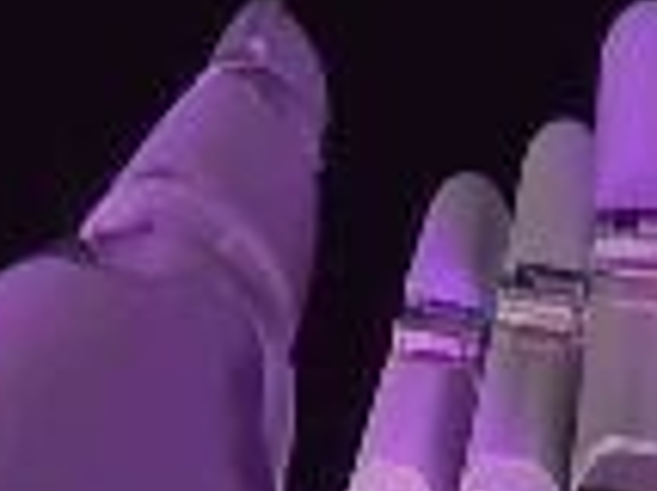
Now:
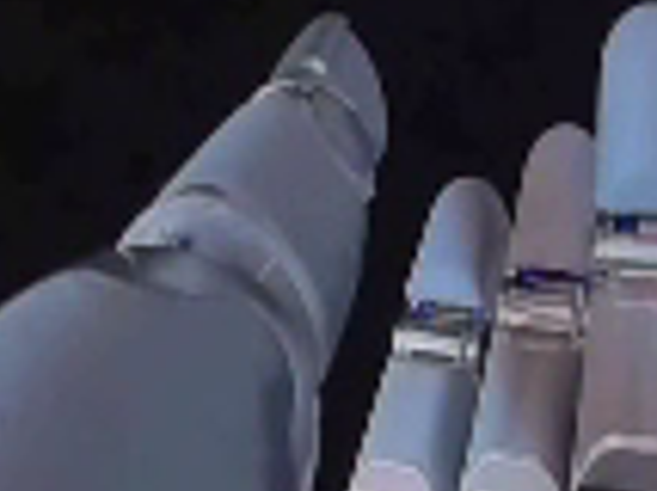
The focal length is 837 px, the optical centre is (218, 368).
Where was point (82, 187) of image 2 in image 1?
[89, 136]
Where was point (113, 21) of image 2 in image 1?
out of view
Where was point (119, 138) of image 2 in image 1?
[129, 69]
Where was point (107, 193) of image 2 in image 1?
[117, 122]
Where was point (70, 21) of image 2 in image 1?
out of view
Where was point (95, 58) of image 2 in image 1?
out of view
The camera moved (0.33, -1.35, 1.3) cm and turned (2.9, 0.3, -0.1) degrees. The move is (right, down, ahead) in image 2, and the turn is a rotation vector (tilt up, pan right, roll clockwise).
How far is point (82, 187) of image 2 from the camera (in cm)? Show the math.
Same point in image 1: (89, 136)
Lens distortion: too large to triangulate
Depth by eye: about 65.1 cm
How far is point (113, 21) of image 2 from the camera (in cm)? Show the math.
Same point in image 1: out of view, so can't triangulate
Depth by eye: about 68.1 cm
